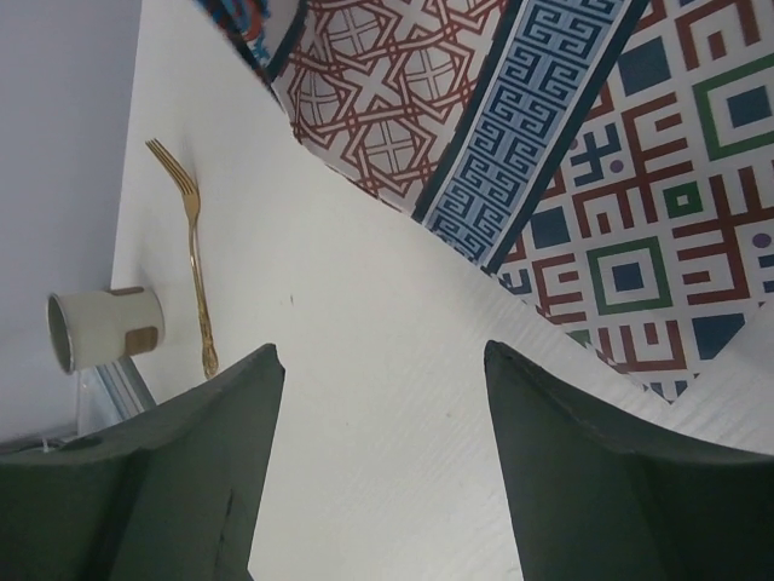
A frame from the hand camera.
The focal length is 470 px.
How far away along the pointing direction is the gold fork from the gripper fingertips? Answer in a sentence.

The along-axis distance from the fingertips to the gold fork works out to 9 inches.

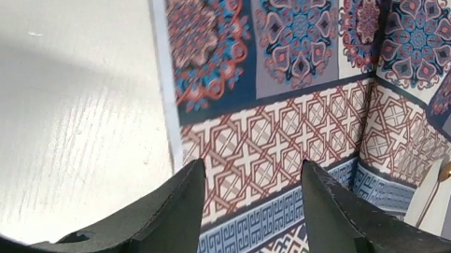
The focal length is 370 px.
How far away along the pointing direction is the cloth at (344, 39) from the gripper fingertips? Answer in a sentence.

The along-axis distance from the fingertips to the cloth works out to 9 inches.

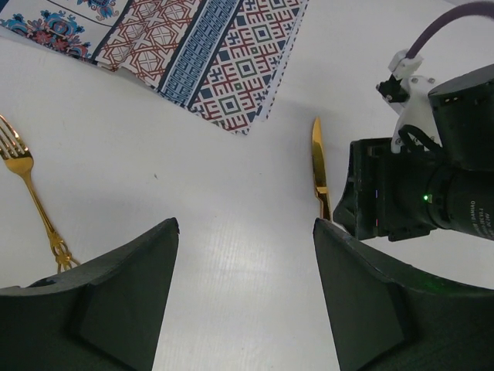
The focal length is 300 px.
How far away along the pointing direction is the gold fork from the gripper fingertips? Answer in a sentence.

The along-axis distance from the fingertips to the gold fork works out to 6 inches.

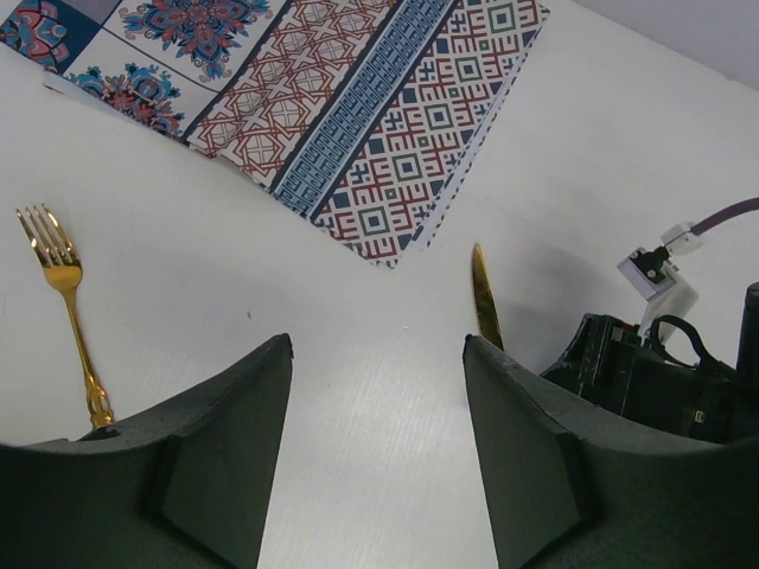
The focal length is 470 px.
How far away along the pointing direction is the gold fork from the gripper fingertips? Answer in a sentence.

The along-axis distance from the fingertips to the gold fork works out to 7 inches.

